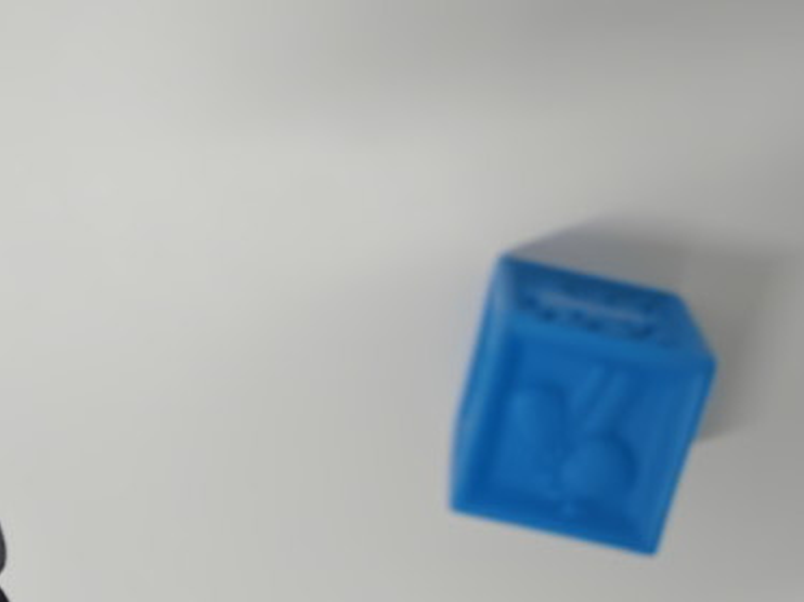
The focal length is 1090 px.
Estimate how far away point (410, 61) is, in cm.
29.2
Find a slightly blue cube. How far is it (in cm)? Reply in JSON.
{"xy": [590, 377], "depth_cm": 26.5}
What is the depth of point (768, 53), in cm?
28.9
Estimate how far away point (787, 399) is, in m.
0.315
